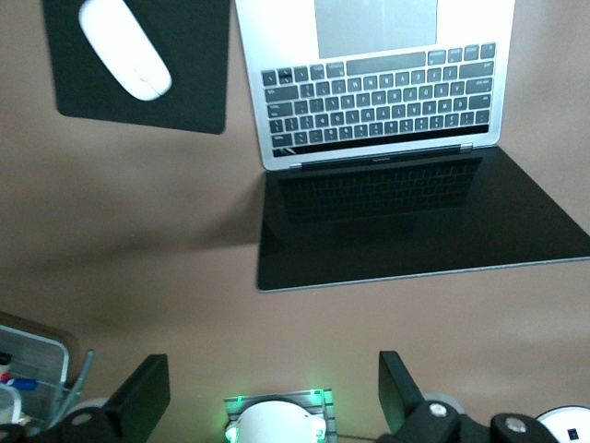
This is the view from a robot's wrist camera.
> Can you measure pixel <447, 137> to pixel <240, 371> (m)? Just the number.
0.498
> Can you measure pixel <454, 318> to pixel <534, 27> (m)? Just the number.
0.414
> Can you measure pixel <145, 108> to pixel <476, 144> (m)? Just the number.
0.422
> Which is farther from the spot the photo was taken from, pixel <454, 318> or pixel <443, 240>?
pixel <454, 318>
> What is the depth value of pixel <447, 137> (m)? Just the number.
0.455
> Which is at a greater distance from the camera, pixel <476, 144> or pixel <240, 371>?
pixel <240, 371>
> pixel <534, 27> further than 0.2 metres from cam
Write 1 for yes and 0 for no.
1
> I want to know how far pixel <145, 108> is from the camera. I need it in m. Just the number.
0.441
